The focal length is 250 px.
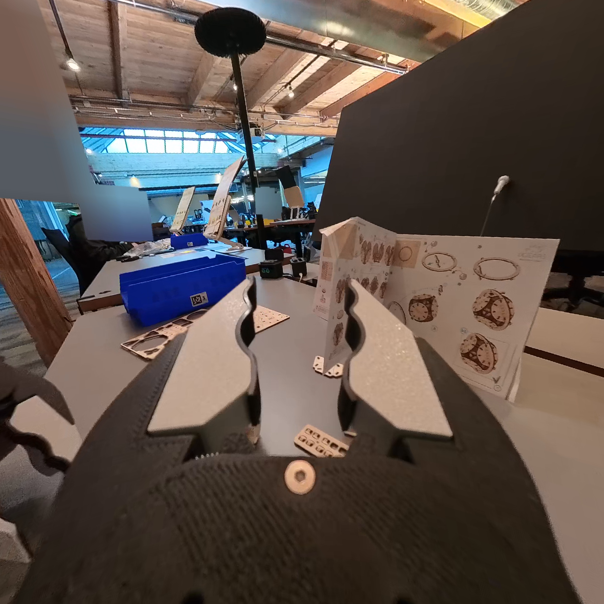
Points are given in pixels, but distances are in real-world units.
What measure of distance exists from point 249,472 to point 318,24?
11.795 ft

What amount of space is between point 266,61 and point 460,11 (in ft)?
10.18

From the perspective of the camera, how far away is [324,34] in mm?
2491

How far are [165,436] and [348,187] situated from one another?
20.48 inches

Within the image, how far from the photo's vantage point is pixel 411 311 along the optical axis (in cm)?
35.6

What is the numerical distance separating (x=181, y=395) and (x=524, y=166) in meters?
0.40

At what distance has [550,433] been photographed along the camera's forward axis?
0.741 feet

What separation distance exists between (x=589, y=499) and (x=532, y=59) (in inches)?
17.06

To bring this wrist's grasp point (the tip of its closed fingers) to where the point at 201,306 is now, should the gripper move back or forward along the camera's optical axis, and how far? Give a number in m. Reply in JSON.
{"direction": "forward", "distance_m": 0.494}

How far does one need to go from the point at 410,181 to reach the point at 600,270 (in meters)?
1.97

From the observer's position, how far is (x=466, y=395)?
7.0 cm

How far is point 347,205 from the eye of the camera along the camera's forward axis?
490 millimetres

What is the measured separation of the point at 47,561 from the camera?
0.140ft

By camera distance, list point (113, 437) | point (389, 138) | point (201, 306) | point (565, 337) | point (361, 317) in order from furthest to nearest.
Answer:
point (201, 306) → point (389, 138) → point (565, 337) → point (361, 317) → point (113, 437)

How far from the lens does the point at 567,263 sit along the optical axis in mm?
1570

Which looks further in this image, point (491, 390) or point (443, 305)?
point (443, 305)

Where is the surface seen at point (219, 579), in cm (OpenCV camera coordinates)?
(-1.2, 4.2, 3.8)

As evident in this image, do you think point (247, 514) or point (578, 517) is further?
point (578, 517)

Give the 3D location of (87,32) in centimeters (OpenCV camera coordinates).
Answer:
(-289.1, -363.9, 342.2)

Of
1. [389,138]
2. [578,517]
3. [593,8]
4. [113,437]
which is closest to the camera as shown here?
[113,437]

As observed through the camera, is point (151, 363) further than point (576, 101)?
No

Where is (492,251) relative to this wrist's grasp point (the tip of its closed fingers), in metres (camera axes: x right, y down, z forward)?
(0.215, -0.043, 0.133)

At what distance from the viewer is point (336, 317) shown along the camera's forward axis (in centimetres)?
27.0

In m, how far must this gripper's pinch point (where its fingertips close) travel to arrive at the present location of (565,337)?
0.43

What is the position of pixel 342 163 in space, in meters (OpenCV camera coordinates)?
(0.083, -0.283, 0.517)

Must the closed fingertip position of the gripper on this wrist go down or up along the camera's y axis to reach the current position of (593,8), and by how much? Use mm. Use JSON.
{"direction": "up", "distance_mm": 281}

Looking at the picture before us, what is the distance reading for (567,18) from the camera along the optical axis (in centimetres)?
26.8
